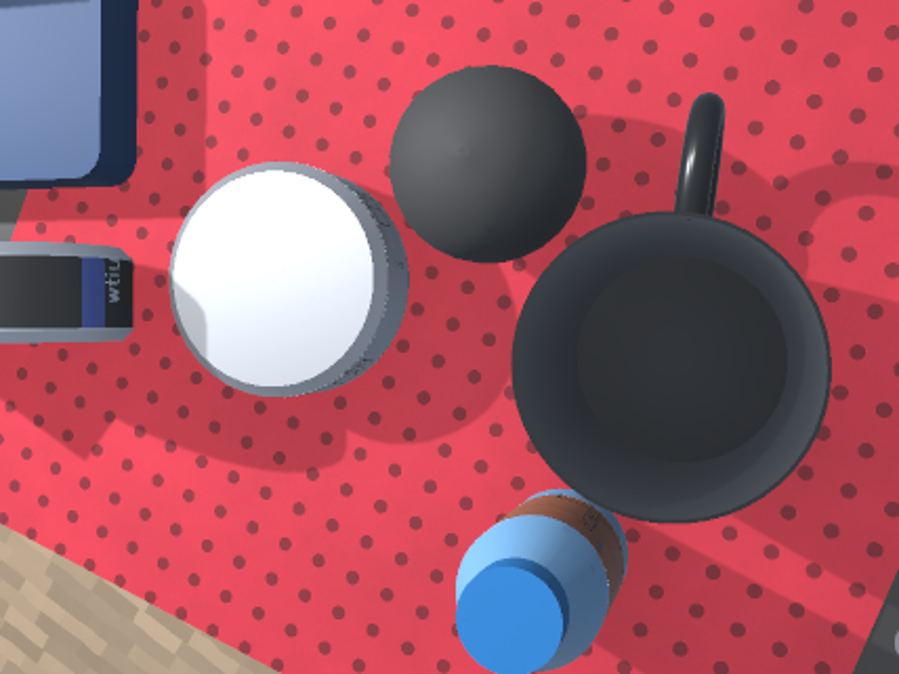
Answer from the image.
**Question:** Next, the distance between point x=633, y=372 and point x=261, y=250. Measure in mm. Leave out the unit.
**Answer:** 139

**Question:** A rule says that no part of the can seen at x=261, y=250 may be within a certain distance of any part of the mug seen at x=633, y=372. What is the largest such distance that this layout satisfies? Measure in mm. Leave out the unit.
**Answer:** 58

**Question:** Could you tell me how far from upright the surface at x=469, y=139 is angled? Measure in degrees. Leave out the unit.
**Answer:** 82

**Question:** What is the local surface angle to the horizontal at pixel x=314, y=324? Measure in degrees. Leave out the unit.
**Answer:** 0

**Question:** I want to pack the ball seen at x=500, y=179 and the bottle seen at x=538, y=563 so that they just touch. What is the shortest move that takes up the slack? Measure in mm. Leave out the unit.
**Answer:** 81

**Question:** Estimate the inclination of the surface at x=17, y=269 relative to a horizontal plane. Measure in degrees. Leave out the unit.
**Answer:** 35

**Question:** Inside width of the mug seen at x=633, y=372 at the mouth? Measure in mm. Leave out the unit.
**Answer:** 88

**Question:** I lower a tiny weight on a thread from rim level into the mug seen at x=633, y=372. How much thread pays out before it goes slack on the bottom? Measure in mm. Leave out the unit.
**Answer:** 74

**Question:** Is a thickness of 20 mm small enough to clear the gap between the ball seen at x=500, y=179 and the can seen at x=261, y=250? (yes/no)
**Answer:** No.

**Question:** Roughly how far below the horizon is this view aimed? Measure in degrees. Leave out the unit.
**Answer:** 76

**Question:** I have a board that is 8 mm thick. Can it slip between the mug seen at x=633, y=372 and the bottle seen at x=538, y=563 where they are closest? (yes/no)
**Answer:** Yes.

